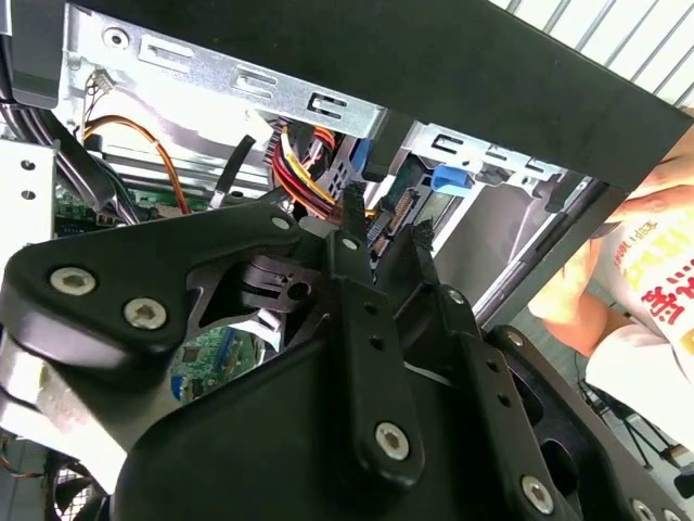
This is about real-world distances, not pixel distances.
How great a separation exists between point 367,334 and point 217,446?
0.034 metres

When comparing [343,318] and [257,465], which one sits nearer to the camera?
[257,465]

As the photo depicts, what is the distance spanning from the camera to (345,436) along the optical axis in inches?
2.55

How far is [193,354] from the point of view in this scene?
1.400 ft

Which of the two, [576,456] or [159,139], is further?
[159,139]

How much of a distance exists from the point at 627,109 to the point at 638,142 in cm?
2.1

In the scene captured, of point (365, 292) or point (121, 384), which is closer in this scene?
point (121, 384)

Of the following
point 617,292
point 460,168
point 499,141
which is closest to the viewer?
point 499,141

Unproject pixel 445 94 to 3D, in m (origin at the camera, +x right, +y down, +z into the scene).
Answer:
(0.030, -0.049, 0.129)

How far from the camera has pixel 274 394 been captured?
7.2 cm

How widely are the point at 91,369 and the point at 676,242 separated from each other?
72.7 centimetres

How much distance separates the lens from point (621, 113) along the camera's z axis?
15.6 centimetres

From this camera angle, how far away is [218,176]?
0.316m

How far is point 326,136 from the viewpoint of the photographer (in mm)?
214

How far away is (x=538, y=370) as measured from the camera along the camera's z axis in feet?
0.355

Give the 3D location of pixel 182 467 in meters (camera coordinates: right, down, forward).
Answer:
(-0.021, 0.028, 0.056)

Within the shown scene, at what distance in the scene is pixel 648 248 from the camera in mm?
614

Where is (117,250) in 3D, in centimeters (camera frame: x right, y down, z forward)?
(-4.0, -0.1, 7.6)

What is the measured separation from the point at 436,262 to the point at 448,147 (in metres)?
0.155

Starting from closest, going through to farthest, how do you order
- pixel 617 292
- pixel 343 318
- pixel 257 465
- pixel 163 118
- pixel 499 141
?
pixel 257 465 < pixel 343 318 < pixel 499 141 < pixel 163 118 < pixel 617 292

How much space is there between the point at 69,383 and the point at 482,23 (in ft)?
0.415

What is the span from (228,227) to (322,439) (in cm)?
5.1

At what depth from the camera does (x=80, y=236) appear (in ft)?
0.245
